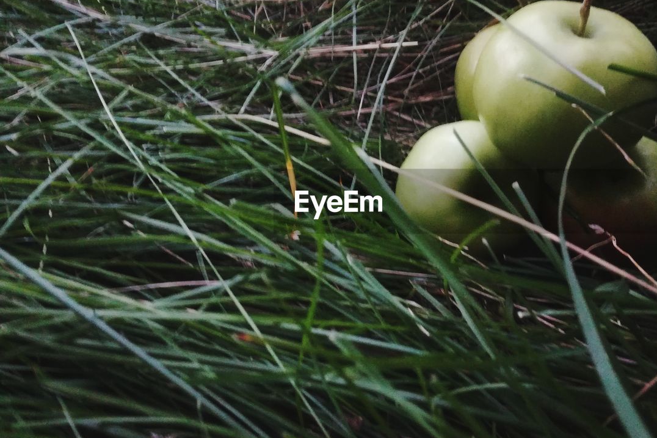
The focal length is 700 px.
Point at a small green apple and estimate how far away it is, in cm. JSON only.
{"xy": [538, 105], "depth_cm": 24.6}
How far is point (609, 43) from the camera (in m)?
0.251
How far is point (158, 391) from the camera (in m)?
0.231
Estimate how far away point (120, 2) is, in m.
0.355
